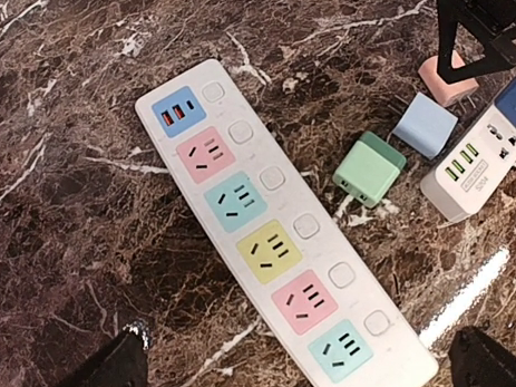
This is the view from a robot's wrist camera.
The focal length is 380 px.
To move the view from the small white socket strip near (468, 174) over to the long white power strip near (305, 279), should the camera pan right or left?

left

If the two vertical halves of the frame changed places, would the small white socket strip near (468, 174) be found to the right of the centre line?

no

